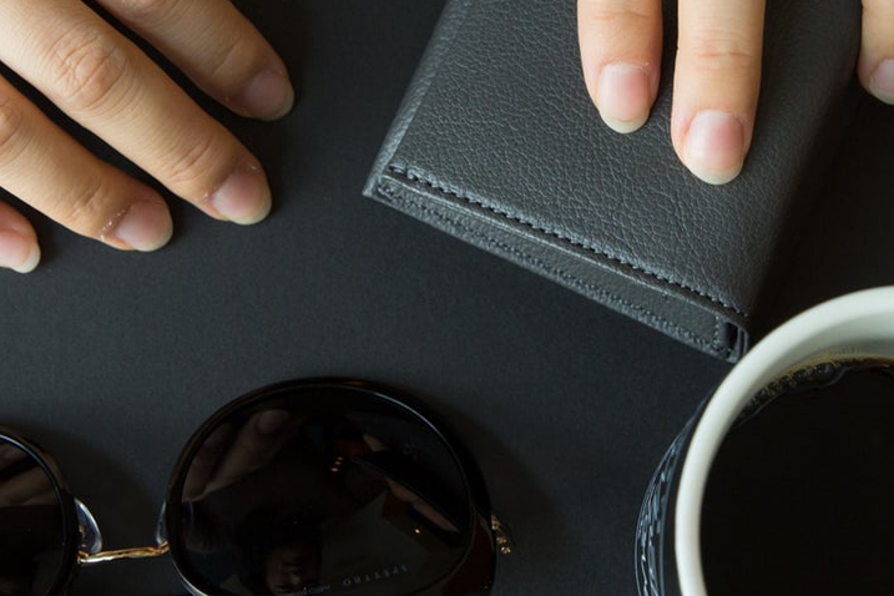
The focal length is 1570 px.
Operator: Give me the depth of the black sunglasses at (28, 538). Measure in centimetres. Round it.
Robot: 31cm
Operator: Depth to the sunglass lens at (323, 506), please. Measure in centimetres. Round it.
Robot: 32cm
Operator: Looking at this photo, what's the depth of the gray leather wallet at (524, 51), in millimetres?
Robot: 302mm
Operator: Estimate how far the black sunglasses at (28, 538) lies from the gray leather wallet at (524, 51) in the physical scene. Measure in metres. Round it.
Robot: 0.14m
